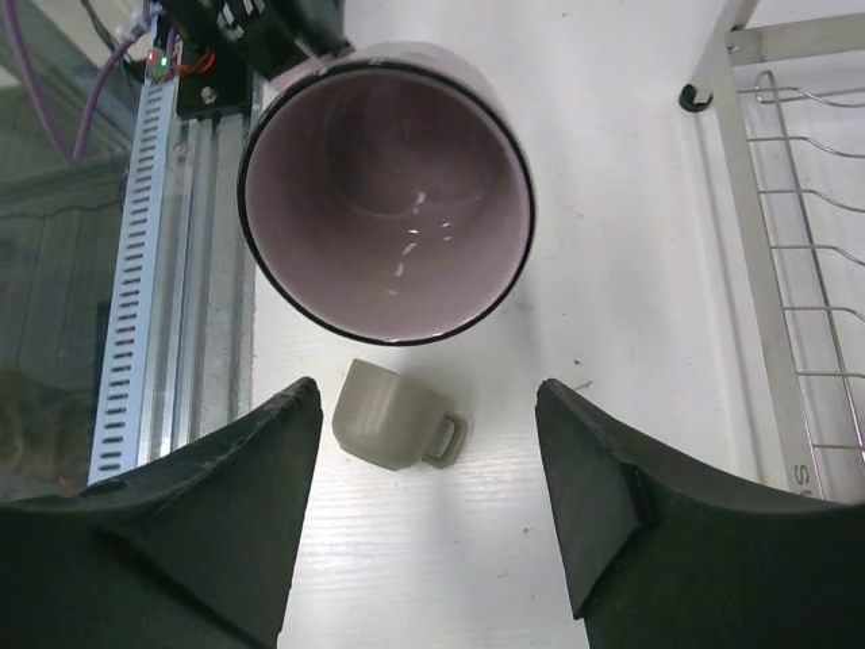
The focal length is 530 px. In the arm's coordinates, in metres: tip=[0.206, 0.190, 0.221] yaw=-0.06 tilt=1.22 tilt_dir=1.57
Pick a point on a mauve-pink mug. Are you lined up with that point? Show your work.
Mauve-pink mug: at (385, 195)
Where the gripper would land if lowered vertically: (488, 457)
Gap right in the picture ≈ -0.024 m
Gap up in the picture ≈ 0.088 m
Picture right, in the arm's axes = (cos(yaw), sin(yaw)) = (cos(-0.06), sin(-0.06)) = (0.998, -0.060)
Picture up, in the arm's axes = (-sin(yaw), cos(yaw)) = (0.060, 0.998)
Move = gap right × picture right + gap up × picture up = -0.024 × (0.998, -0.060) + 0.088 × (0.060, 0.998) = (-0.019, 0.089) m
Target = tip + move = (0.206, 0.190) + (-0.019, 0.089) = (0.187, 0.279) m
Distance to move = √((-0.019)² + 0.089²) = 0.091 m
Lined up (within 0.02 m)? 0.091 ≥ 0.02, so no
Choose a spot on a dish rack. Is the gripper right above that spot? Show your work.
Dish rack: at (794, 189)
Where the gripper would land if lowered vertically: (488, 457)
Gap right in the picture ≈ 0.219 m
Gap up in the picture ≈ 0.177 m
Picture right, in the arm's axes = (cos(yaw), sin(yaw)) = (cos(-0.06), sin(-0.06)) = (0.998, -0.060)
Picture up, in the arm's axes = (-sin(yaw), cos(yaw)) = (0.060, 0.998)
Move = gap right × picture right + gap up × picture up = 0.219 × (0.998, -0.060) + 0.177 × (0.060, 0.998) = (0.229, 0.164) m
Target = tip + move = (0.206, 0.190) + (0.229, 0.164) = (0.435, 0.354) m
Distance to move = √(0.229² + 0.164²) = 0.282 m
Lined up (within 0.02 m)? 0.282 ≥ 0.02, so no
